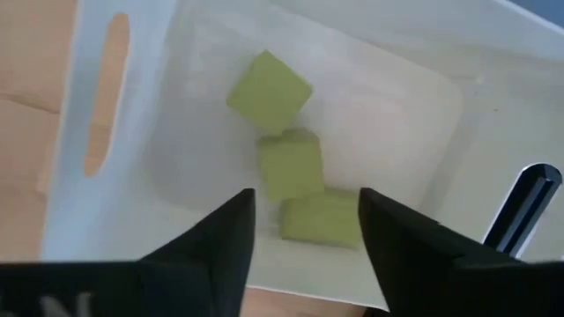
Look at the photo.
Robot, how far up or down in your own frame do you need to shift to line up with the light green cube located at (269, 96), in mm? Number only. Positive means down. -35
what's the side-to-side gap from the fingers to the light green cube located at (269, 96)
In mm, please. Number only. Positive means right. -17
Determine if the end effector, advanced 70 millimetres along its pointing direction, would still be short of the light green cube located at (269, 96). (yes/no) No.
